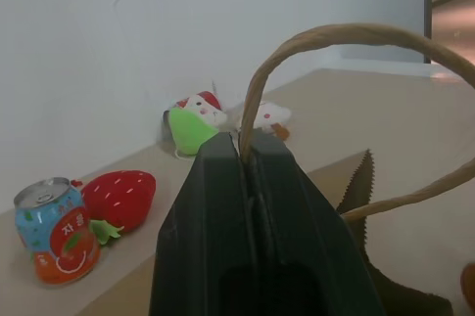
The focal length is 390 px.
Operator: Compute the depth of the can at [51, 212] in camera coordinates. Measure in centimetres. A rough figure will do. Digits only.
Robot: 36
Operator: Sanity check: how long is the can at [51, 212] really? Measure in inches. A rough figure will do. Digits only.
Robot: 4
